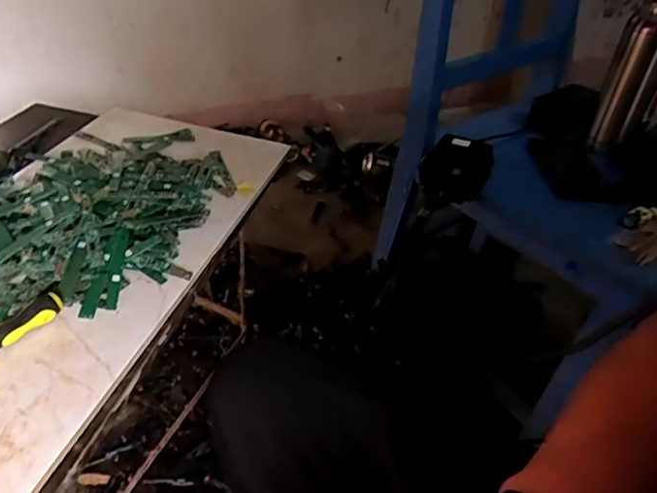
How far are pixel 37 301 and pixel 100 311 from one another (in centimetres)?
5.5

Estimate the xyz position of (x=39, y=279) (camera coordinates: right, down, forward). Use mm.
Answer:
(-275, 31, 498)

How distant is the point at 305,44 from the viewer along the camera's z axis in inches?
52.32

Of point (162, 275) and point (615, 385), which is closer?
point (615, 385)

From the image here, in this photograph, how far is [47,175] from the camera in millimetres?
592

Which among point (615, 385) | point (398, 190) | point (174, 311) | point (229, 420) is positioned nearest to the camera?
point (615, 385)

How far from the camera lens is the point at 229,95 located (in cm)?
147.2

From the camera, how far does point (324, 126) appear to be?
139.5 centimetres

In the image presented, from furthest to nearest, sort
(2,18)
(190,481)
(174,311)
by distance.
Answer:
(2,18) > (190,481) > (174,311)

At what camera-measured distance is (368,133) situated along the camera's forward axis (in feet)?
4.254

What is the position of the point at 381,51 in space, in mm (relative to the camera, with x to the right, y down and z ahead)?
(121, -447, 1261)

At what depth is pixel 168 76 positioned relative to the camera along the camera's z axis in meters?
1.405

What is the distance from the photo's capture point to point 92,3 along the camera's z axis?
3.859 ft

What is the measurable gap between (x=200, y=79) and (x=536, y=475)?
133.7 cm

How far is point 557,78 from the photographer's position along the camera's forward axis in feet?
2.834

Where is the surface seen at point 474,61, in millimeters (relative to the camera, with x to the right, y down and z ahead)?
(190, -243, 732)

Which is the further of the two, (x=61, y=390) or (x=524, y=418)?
(x=524, y=418)

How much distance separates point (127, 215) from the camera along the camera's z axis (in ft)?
1.834

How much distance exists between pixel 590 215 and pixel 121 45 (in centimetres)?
111.5

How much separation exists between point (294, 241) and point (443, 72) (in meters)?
0.541

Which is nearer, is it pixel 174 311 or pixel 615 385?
pixel 615 385

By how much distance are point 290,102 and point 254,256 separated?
0.466 meters

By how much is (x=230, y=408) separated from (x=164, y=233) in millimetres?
203
